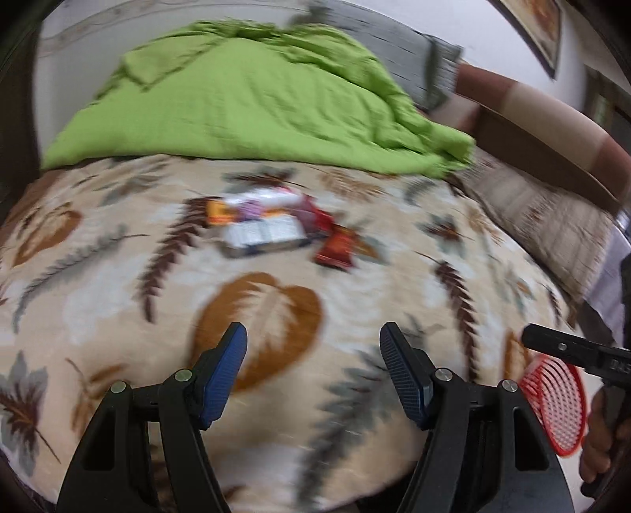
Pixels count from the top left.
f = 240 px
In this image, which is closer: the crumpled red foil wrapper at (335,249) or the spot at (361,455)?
The spot at (361,455), I think.
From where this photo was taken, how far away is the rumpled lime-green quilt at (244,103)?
That's 46.5 cm.
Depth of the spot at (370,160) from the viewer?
The spot at (370,160) sits about 55.7 cm away.
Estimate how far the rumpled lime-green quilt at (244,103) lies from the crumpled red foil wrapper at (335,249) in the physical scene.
That's roughly 44.3 cm.
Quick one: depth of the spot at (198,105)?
Maybe 41.1 cm.
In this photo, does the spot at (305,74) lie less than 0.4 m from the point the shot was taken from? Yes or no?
no
